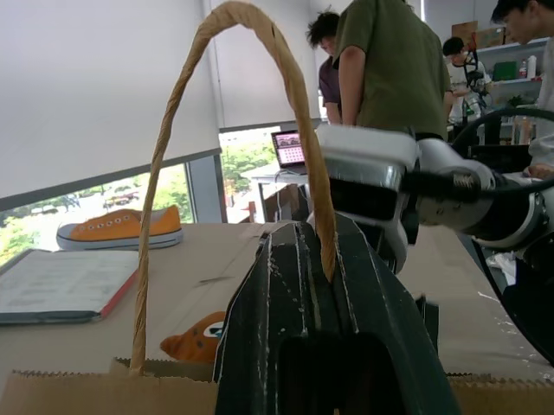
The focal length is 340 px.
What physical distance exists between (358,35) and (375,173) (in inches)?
39.70

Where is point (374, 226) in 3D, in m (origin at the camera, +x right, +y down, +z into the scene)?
(0.048, 0.010, 0.167)

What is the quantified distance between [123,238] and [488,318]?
60.5 centimetres

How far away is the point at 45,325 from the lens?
0.435 meters

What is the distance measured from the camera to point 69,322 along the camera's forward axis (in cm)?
43.6

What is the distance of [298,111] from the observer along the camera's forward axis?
0.064 meters

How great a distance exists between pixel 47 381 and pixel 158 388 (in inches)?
0.79

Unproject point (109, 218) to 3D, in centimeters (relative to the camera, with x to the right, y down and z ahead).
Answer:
(-33.6, 2.2, 68.5)

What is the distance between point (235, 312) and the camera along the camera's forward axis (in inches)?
2.48

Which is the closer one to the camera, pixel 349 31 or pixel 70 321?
pixel 70 321

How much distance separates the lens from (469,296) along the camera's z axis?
413 mm

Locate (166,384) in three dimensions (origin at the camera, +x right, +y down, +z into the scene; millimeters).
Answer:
(-20, 32, 62)

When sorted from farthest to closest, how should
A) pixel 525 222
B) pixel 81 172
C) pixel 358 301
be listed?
pixel 81 172, pixel 525 222, pixel 358 301

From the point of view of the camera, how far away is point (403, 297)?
62mm

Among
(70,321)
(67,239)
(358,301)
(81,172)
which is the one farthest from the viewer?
(81,172)

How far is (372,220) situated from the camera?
6.51 inches

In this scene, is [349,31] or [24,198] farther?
[349,31]

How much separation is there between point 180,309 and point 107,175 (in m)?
0.664

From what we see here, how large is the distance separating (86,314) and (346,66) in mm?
943

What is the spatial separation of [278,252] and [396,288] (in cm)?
2.3

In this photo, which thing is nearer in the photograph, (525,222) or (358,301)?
(358,301)

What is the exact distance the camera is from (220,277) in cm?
52.2

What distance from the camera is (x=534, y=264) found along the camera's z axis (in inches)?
11.20
